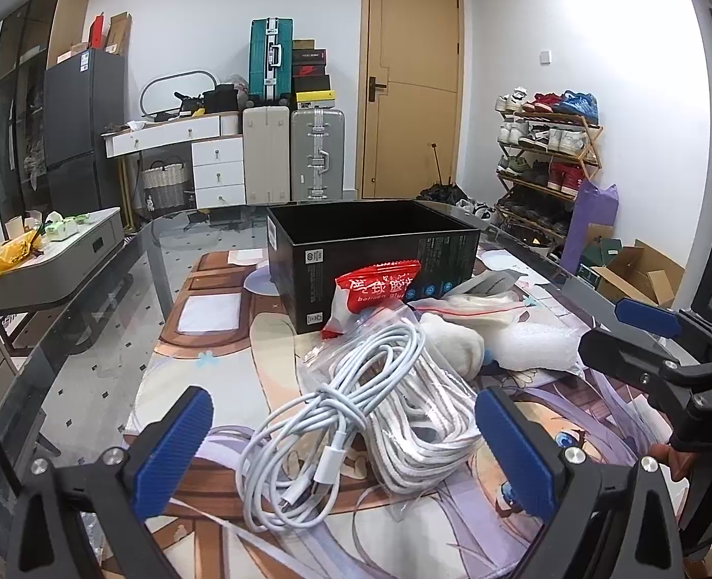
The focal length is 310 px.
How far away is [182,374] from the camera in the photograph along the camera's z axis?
0.19 m

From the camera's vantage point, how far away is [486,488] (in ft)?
0.43

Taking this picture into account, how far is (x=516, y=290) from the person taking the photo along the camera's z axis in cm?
33.5

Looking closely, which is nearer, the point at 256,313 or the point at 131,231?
the point at 256,313

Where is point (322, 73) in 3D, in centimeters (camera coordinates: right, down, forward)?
(-21.3, -146.9, 175.6)

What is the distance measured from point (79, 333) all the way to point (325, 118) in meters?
1.90

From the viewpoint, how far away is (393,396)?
15.7 centimetres

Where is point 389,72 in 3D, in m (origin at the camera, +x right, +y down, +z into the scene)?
(0.291, -1.766, 2.107)

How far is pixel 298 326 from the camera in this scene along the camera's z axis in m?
0.24

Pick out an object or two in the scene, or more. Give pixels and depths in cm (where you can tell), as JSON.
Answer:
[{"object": "bagged white cable", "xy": [418, 407]}, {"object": "shoe rack", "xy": [545, 161], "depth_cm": 151.5}, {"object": "anime-print mat", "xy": [225, 529], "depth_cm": 10.4}, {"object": "glass table", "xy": [91, 326]}, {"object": "loose coiled white cable", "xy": [310, 448]}, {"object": "white plush", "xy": [454, 345], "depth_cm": 18.5}]

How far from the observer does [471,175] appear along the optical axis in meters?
2.54

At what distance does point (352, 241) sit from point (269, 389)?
0.12 m

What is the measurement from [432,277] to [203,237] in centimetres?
45.6

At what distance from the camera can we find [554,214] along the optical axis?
151.1 cm

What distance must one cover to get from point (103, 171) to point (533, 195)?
2880mm

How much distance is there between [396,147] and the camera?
245.4 cm

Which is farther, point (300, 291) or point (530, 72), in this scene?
point (530, 72)

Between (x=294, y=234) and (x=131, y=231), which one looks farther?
(x=131, y=231)
